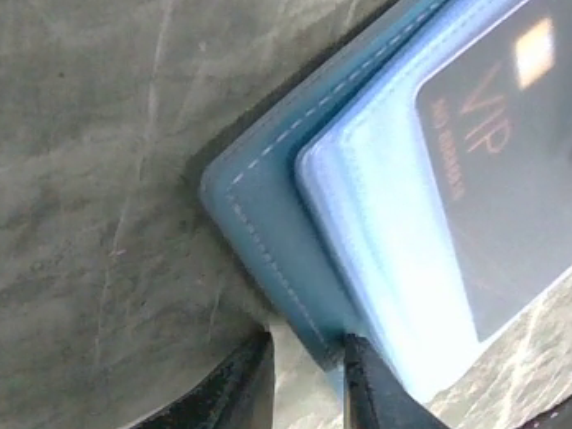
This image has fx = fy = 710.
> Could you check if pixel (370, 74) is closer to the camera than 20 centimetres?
Yes
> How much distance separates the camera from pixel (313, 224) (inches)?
About 4.9 inches
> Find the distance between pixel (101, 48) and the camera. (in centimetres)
About 9.4 centimetres
